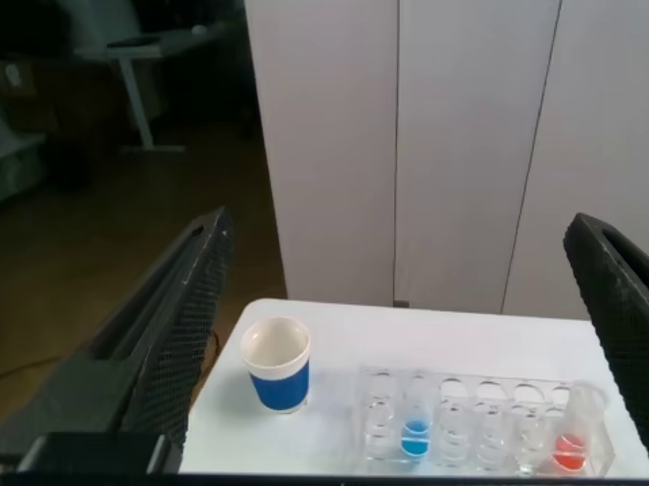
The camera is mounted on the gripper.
Query: Which sits further from the lens, pixel [199, 169] or pixel [558, 263]? Answer in a sentence.
Result: Pixel [199, 169] is deeper.
Query: Any idea how far pixel [44, 133] is from pixel [137, 233]? I need it in m. Tell me briefly.
Result: Just about 1.34 metres.
Query: camera-to-pixel [431, 163] minus camera-to-pixel [572, 375]? I need it in m. Answer in a sentence.
Result: The gap is 0.79 metres.
Query: Distance of pixel [44, 133] from the lens? I need it in m. Tell me briefly.
Result: 3.17 metres or so.
Query: Please report the distance between the lens and pixel [137, 233]. I need it in m. Tell me briefly.
Result: Somewhere near 2.49 metres.
Query: How far is it from pixel [199, 169] over to pixel [431, 163]? I need it in m. Tell me briefly.
Result: Approximately 2.21 metres.
